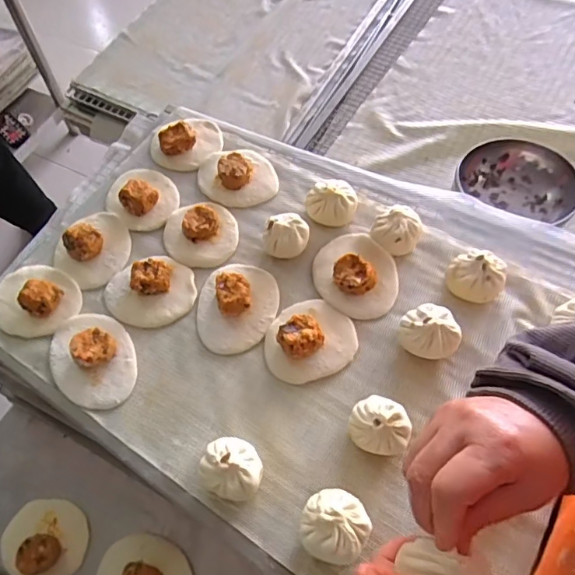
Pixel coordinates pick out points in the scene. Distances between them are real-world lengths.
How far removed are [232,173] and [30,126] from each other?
1478mm

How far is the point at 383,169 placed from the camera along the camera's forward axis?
734 mm

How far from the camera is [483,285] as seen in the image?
1.737 feet

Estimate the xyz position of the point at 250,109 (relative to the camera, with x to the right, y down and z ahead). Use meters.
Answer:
(-0.062, -0.288, 0.795)

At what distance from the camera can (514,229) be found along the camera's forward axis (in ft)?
1.966

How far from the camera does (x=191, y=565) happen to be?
1.789ft

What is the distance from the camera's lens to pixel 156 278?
21.06 inches

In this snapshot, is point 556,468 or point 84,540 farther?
point 84,540

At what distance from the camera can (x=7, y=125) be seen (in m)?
1.685

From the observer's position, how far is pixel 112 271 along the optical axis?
1.861 ft

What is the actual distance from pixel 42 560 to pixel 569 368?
0.533 m

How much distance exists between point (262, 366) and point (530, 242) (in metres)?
0.336

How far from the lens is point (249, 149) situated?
0.651 m

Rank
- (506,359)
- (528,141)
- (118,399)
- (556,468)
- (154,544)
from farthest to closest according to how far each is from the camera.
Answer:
(528,141) → (154,544) → (118,399) → (506,359) → (556,468)

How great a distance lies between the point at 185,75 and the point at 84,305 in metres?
0.482

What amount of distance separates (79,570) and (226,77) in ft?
2.447

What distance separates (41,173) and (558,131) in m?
1.692

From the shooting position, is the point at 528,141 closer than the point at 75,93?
Yes

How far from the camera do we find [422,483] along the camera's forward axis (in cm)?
30.2

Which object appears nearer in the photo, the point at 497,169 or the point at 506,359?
the point at 506,359

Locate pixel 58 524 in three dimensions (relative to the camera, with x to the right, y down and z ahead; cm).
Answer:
(-26.2, 27.0, 55.3)

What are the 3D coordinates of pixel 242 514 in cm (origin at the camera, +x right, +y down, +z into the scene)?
(-4.1, 20.3, 44.7)

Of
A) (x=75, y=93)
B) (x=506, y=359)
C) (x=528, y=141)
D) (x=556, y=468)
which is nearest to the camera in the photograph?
(x=556, y=468)
